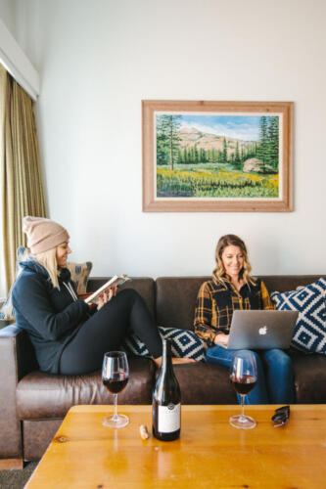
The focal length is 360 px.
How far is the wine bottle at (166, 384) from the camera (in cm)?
102.7
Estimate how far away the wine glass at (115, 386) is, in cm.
107.5
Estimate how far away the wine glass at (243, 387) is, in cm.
106.9
